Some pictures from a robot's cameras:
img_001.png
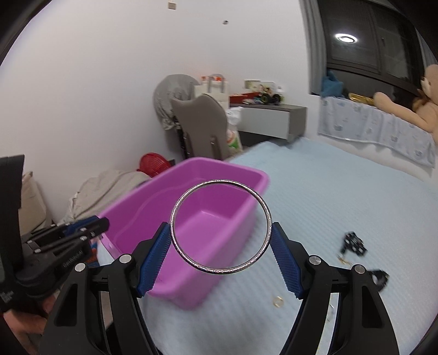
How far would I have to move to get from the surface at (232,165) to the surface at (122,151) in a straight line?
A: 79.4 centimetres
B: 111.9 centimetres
B
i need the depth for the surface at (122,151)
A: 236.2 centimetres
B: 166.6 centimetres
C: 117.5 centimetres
C
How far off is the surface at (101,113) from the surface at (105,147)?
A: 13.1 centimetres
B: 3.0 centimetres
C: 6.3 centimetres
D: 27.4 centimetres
D
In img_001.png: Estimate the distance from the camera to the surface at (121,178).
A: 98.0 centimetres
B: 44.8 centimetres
A
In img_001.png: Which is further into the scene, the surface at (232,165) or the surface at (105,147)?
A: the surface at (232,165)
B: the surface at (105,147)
B
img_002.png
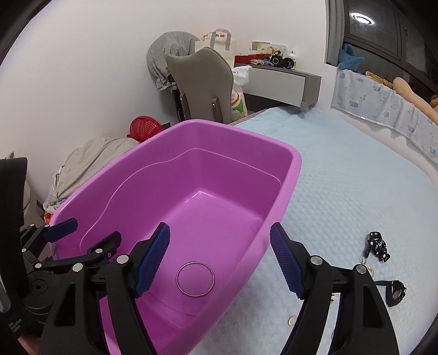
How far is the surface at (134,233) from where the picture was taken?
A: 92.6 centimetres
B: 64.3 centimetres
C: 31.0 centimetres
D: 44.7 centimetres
C
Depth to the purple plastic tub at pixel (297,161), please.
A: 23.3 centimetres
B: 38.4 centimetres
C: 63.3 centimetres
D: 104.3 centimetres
A
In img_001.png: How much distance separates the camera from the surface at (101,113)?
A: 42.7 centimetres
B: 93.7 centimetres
B
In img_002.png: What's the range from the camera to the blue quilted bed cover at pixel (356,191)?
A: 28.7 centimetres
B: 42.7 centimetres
B
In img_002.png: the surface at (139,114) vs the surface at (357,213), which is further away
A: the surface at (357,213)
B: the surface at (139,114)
B
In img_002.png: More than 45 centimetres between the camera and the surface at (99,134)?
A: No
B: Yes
B
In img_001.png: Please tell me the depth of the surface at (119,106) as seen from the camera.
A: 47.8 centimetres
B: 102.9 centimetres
B
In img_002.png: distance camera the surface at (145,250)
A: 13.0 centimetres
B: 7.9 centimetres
B
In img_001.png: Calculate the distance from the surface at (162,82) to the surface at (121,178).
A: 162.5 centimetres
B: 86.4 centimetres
B
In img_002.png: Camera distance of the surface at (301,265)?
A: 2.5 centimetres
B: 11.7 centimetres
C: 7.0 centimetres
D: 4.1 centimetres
C
